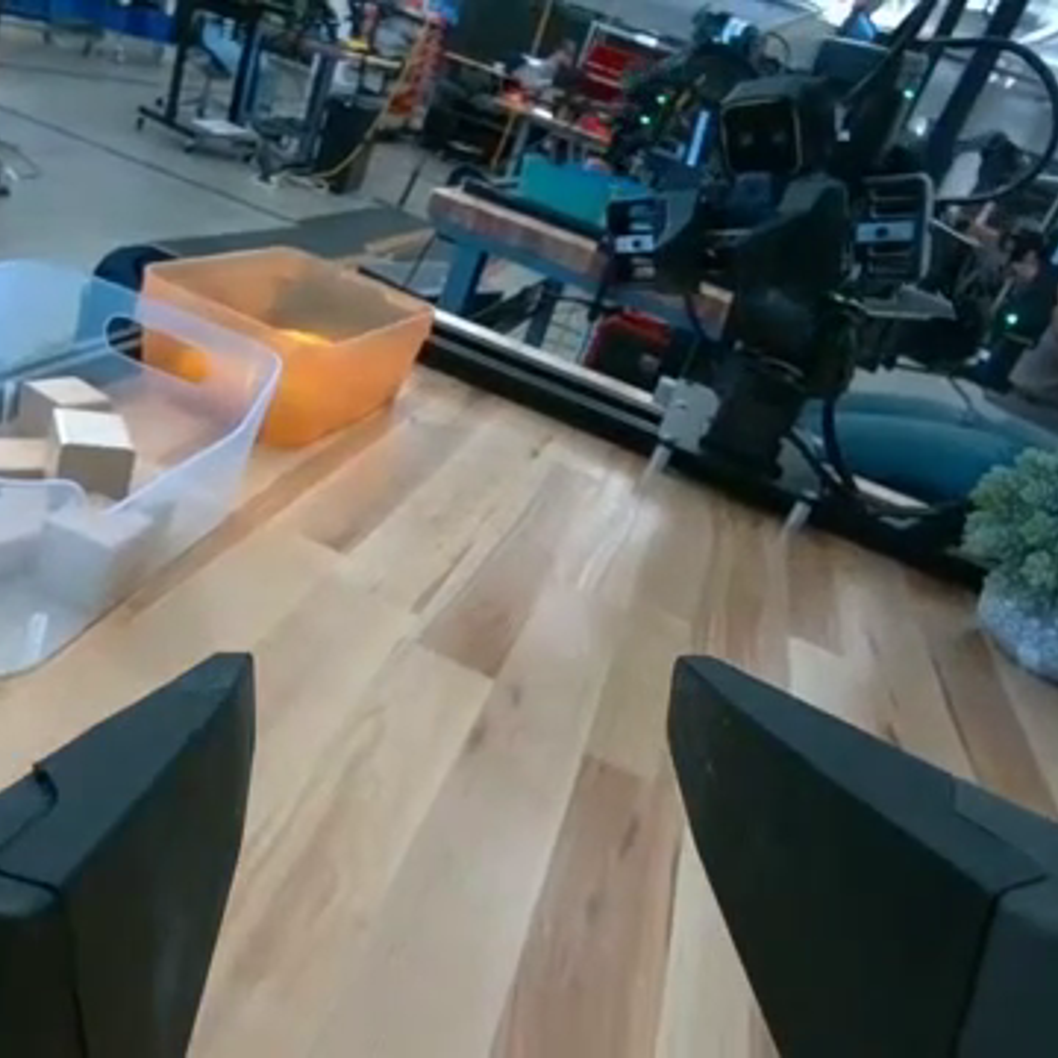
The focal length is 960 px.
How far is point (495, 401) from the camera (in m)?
0.722
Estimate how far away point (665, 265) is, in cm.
62.4
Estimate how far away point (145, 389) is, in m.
0.485
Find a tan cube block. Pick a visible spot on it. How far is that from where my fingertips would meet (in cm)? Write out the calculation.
Where the fingertips would meet: at (482, 704), depth ~ 11.0 cm
Tan cube block: at (89, 459), depth ~ 37.6 cm
Ahead = object depth - fingertip depth = 37.6 - 11.0 = 26.6 cm
Right of the fingertips ~ -13.0 cm
Down from the fingertips ~ -5.0 cm
Straight-line distance = sqrt(ahead**2 + right**2 + down**2) = sqrt(26.6**2 + (-13.0)**2 + (-5.0)**2) = 30.0 cm
